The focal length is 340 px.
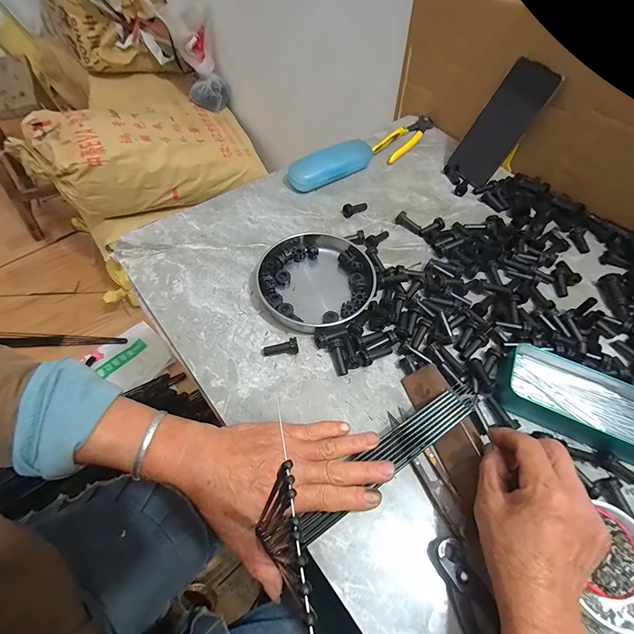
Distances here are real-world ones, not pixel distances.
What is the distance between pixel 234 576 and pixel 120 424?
87.5 centimetres

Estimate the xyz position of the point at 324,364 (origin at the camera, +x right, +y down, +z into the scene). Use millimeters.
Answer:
(8, 52, 378)

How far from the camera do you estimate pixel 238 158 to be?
46.25 inches

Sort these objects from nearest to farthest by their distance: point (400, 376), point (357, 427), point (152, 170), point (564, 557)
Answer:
point (564, 557), point (357, 427), point (400, 376), point (152, 170)

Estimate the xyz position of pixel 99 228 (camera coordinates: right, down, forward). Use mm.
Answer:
(-712, -290, 1119)

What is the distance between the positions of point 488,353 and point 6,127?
5.640 ft

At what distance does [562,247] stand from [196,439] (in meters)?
0.538

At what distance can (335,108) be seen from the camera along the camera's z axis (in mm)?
1616

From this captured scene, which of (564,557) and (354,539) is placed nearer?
(564,557)

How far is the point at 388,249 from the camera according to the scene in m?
0.478

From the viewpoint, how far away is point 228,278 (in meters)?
0.437

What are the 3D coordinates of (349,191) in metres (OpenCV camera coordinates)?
(0.052, -0.201, 0.550)

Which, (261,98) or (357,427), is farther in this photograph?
(261,98)

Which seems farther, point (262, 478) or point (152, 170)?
point (152, 170)

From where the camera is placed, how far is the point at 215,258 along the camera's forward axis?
17.85 inches

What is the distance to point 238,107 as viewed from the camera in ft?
5.056

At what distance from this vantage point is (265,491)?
276 millimetres

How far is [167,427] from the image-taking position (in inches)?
11.54

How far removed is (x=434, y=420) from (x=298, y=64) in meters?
1.711

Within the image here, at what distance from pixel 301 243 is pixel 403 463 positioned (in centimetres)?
30.1

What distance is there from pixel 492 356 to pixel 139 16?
5.231ft

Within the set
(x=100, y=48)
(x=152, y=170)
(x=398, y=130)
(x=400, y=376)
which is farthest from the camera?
(x=100, y=48)

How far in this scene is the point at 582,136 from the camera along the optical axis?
531mm
